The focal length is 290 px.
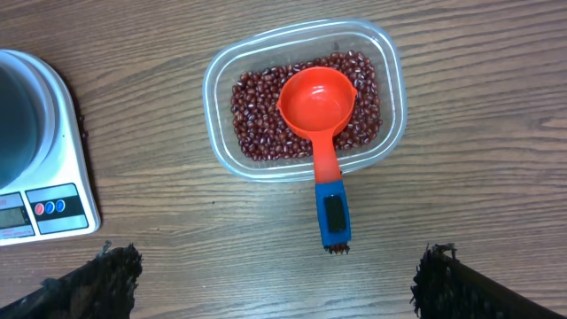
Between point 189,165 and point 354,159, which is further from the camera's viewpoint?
point 189,165

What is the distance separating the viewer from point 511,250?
11.02 inches

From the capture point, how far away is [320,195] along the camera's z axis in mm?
216

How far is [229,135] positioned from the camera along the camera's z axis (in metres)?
0.257

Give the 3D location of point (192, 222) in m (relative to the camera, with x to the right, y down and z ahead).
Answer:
(-0.101, 0.074, 0.327)

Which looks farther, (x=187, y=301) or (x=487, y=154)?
(x=187, y=301)

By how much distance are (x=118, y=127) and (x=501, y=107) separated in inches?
15.93

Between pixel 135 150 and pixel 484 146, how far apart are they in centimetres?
36.8

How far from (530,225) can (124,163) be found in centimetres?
43.2

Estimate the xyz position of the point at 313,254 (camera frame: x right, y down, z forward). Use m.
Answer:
(0.034, 0.104, 0.309)

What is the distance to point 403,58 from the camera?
0.924ft

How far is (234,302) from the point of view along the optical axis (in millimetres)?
327

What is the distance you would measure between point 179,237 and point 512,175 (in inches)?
13.89

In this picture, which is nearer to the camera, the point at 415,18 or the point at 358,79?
the point at 358,79

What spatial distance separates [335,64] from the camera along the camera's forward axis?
26.0 centimetres

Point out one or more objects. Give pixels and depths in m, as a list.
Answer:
- tub [391, 115]: 0.229 m
- scoop [316, 105]: 0.266 m

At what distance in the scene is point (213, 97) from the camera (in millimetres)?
239

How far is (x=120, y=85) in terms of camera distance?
12.94 inches
